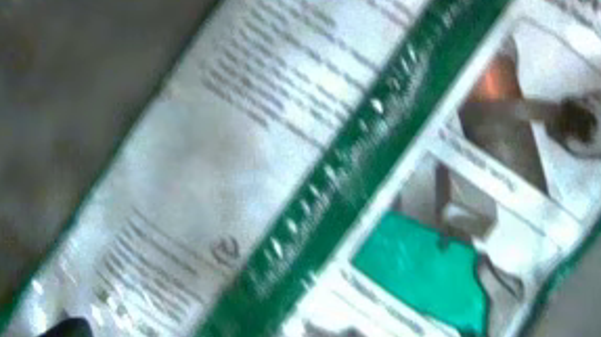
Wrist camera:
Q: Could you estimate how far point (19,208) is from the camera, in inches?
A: Roughly 8.8 in
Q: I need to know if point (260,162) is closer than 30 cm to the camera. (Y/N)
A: Y
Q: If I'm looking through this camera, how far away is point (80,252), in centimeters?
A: Roughly 22.1 cm
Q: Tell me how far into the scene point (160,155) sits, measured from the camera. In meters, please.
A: Roughly 0.214 m
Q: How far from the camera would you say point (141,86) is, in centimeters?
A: Roughly 21.4 cm
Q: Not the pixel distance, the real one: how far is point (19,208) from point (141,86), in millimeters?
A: Roughly 54 mm
